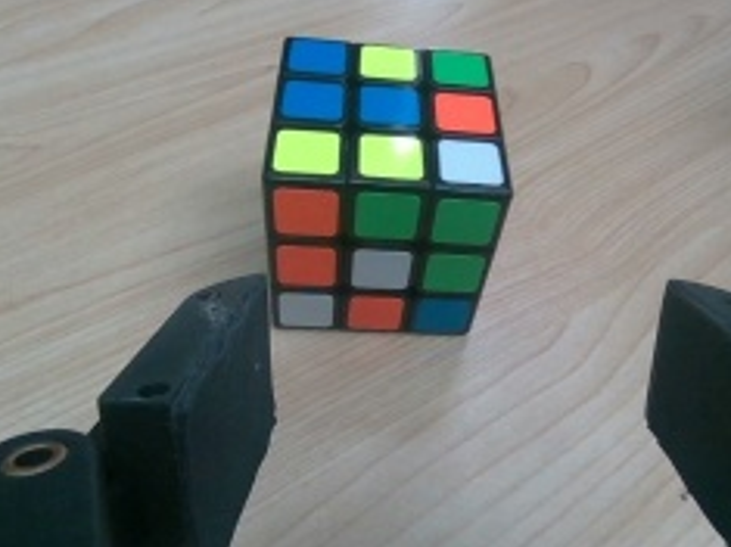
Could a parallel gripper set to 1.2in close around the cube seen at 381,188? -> no
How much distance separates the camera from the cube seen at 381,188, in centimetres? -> 14.9cm
